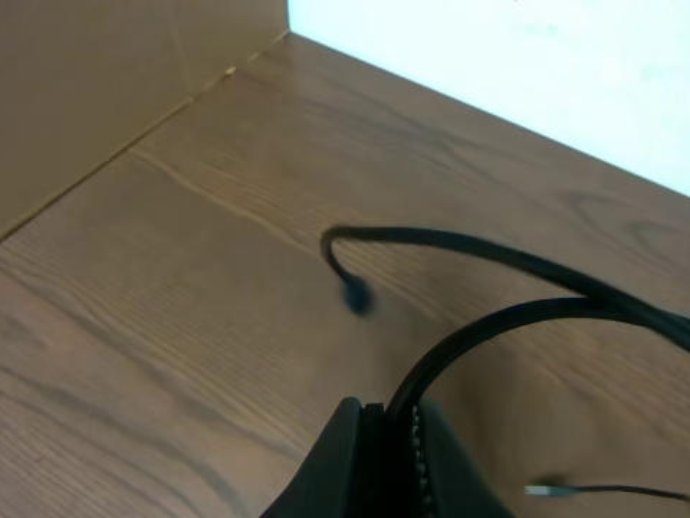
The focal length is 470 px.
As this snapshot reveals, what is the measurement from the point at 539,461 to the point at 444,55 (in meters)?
0.535

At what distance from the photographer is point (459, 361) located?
45.8 centimetres

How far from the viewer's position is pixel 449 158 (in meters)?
0.621

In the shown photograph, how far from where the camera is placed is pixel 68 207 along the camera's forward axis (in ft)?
1.847

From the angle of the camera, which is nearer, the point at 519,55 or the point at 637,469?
the point at 637,469

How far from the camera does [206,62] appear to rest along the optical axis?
668 mm

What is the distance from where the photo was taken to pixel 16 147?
0.512m

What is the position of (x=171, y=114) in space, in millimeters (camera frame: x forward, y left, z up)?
(658, 233, 197)

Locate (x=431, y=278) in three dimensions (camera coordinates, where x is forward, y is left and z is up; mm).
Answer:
(513, -98, -21)

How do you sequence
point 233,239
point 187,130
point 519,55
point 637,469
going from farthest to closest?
point 187,130 → point 519,55 → point 233,239 → point 637,469

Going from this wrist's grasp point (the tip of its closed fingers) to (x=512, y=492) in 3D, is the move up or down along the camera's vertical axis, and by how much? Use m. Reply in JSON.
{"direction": "down", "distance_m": 0.169}

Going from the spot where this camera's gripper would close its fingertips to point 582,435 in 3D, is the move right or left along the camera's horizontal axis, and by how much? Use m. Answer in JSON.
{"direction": "right", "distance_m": 0.216}

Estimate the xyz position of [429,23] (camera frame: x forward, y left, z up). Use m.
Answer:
(0.634, -0.117, 0.325)

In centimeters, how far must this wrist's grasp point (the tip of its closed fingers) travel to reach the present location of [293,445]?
34.9

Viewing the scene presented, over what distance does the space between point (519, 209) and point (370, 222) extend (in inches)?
7.54

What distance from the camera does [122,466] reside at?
0.407m

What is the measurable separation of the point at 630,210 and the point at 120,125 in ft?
2.151

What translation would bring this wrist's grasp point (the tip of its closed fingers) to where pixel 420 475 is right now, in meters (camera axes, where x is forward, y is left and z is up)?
(-0.021, -0.004, -0.001)

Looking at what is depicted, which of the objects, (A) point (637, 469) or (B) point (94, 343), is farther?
(B) point (94, 343)

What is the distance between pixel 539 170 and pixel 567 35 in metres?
0.167

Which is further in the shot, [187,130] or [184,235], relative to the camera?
[187,130]

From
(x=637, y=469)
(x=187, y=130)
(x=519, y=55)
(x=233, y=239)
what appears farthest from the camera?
(x=187, y=130)

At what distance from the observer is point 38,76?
49.9 centimetres

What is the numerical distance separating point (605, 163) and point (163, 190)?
0.584 metres

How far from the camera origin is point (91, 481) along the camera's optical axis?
40.1 cm

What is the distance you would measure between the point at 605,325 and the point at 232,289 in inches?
15.85

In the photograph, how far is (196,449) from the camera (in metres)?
0.414
